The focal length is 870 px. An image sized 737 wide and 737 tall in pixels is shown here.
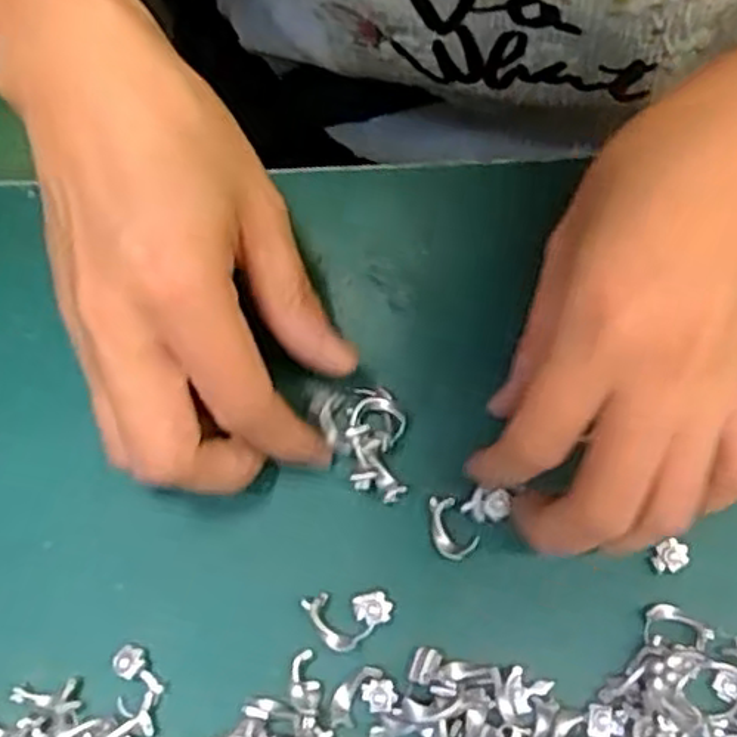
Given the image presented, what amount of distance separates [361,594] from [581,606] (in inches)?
2.58

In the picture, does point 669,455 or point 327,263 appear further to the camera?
point 327,263

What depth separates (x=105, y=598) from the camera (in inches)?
10.99

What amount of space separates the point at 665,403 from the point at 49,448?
0.194m

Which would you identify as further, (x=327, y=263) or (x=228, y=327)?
(x=327, y=263)

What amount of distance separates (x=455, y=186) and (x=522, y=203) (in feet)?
0.077

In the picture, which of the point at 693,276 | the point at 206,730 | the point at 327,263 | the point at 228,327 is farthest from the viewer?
the point at 327,263

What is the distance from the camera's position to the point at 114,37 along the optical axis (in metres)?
0.250

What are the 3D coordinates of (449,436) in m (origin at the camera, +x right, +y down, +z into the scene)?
(0.027, 0.021, 0.275)

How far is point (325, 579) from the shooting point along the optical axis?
269 mm

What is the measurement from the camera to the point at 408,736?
0.252 metres

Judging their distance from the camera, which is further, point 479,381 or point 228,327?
point 479,381

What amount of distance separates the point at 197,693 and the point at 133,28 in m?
0.190

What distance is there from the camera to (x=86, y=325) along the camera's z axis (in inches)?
9.49

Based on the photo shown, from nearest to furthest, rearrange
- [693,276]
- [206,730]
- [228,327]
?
1. [693,276]
2. [228,327]
3. [206,730]

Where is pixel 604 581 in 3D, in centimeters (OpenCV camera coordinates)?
(7.2, 6.4, 25.7)

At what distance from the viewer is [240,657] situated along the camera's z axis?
0.876 feet

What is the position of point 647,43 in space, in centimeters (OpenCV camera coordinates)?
(8.4, -9.7, 24.9)

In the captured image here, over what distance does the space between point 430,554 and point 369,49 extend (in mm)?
165

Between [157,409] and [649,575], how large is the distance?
5.84 inches

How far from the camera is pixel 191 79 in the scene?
0.252 m

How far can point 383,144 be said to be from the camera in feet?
1.342

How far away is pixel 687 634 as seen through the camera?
0.804 ft
